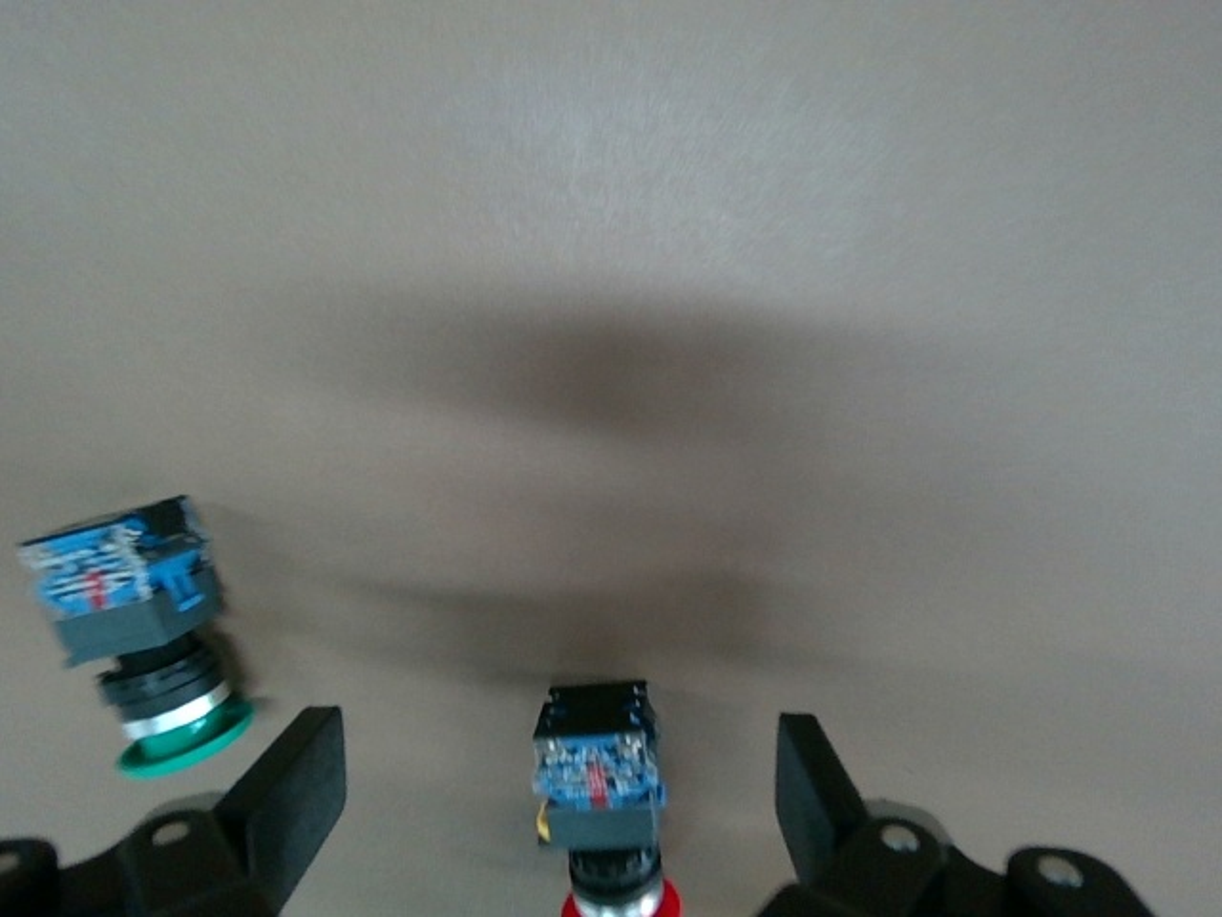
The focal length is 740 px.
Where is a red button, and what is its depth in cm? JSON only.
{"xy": [602, 784], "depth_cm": 21.5}
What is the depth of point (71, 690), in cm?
25.2
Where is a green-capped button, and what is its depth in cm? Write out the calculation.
Location: (144, 631)
Edges: (103, 517), (198, 761)
Size in pixels = sqrt((198 - 103)^2 + (761 - 517)^2) = 262 px
Physical size: about 7.7 cm
Distance from the camera = focal length * physical size / size in pixels = 740 * 7.7 / 262 = 21.7 cm
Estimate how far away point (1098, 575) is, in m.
0.217
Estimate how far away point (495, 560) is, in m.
0.229
